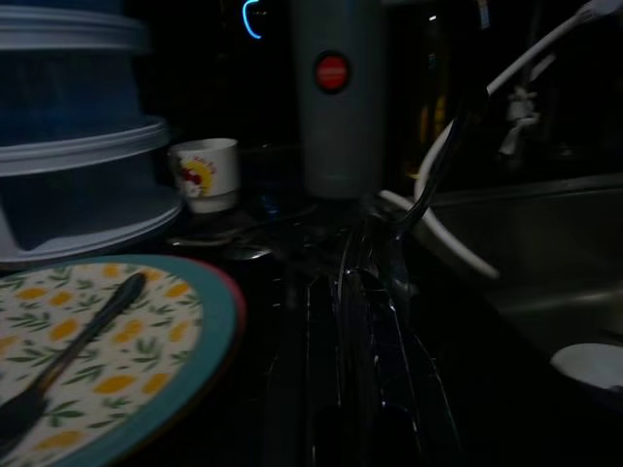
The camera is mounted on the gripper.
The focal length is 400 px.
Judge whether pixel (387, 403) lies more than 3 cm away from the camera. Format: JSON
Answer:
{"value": true}
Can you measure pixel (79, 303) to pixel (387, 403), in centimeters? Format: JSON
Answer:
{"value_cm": 27.7}
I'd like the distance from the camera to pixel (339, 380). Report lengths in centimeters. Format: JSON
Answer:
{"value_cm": 6.8}
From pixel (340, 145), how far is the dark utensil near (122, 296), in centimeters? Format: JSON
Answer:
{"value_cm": 30.0}
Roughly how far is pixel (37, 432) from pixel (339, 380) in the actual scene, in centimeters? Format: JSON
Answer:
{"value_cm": 18.2}
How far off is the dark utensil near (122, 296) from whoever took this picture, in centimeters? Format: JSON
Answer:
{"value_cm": 27.4}
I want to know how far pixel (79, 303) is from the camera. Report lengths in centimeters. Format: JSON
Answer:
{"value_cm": 27.6}
